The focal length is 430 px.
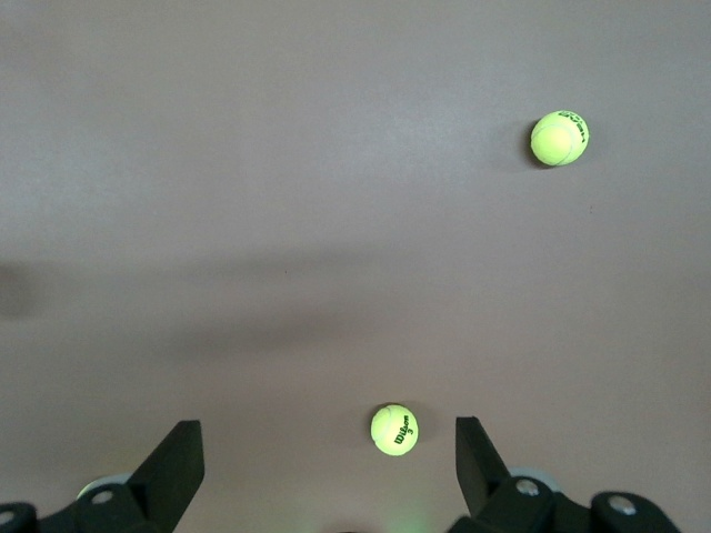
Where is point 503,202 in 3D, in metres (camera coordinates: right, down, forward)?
(0.200, -0.090, 0.589)

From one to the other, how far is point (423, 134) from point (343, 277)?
22.3 cm

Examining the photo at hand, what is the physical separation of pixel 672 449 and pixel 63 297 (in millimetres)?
945

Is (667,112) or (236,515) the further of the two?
(236,515)

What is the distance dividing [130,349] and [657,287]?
773 millimetres

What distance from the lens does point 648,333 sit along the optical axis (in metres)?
0.621

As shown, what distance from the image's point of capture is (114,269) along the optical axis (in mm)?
615

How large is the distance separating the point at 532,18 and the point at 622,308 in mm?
415

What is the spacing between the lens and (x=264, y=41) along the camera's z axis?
554 mm

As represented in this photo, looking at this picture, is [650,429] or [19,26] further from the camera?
[650,429]

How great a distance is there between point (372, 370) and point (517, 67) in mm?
461

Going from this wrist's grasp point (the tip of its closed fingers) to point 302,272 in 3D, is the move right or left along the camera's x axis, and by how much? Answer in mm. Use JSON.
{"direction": "left", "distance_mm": 68}

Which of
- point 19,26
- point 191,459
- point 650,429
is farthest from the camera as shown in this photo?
point 650,429

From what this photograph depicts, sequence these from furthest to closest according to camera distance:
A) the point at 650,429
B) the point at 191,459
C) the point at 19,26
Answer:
the point at 650,429, the point at 19,26, the point at 191,459

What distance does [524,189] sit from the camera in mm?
585

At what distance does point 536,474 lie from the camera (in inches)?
26.23

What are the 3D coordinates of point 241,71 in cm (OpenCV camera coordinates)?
(-15.3, -25.9, 56.2)

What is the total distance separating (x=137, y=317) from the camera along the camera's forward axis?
0.628 m

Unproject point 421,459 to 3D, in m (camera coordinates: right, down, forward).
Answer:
(0.099, 0.297, 0.665)

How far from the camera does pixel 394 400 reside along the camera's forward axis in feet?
2.123

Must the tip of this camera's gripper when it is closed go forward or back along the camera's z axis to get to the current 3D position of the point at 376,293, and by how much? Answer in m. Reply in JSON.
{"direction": "forward", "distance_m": 0.452}

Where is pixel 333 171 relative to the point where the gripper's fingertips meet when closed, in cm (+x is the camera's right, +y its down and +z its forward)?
(-2.2, -19.1, 42.1)

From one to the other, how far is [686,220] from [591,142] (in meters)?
0.175

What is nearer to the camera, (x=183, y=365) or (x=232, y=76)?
(x=232, y=76)

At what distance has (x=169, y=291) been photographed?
2.034 ft

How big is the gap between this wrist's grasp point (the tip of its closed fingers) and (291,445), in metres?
0.553

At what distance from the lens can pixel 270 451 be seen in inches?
26.23
